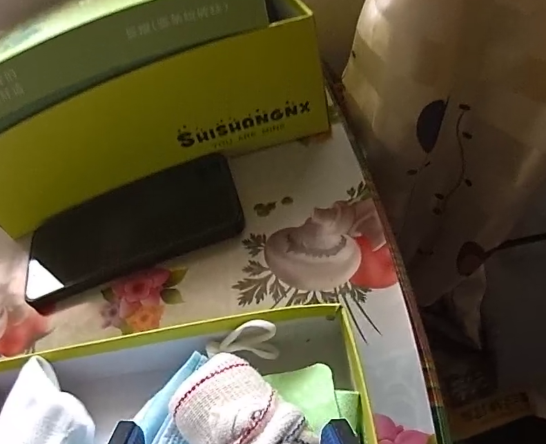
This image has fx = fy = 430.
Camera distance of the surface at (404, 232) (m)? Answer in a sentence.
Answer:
Looking through the camera, the surface at (404, 232) is about 0.368 m away.
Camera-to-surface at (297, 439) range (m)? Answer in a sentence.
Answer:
The surface at (297, 439) has a depth from the camera of 0.142 m.
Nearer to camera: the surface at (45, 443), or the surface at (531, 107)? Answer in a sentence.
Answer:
Between the surface at (531, 107) and the surface at (45, 443), the nearer to the camera turns out to be the surface at (45, 443).
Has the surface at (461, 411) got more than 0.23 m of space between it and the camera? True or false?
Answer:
True.
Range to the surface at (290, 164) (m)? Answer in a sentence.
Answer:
From the viewpoint of this photo, the surface at (290, 164) is 0.302 m away.
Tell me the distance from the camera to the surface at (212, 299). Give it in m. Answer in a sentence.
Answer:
The camera's distance to the surface at (212, 299) comes out to 0.241 m.
